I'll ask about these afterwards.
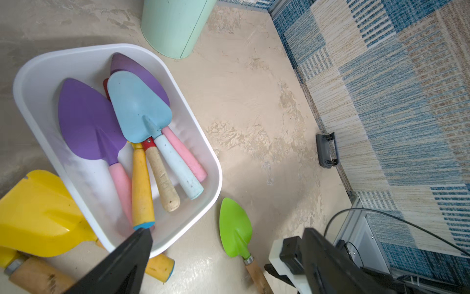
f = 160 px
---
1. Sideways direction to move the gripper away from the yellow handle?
right
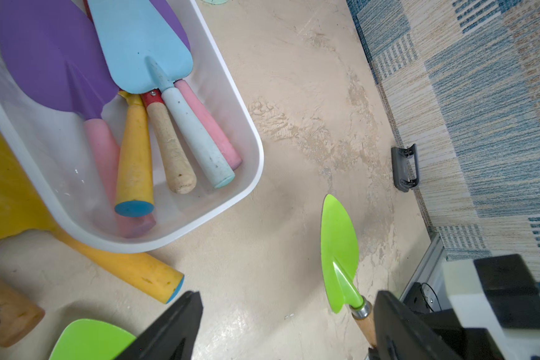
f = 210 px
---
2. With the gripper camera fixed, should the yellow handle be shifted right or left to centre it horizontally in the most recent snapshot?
right
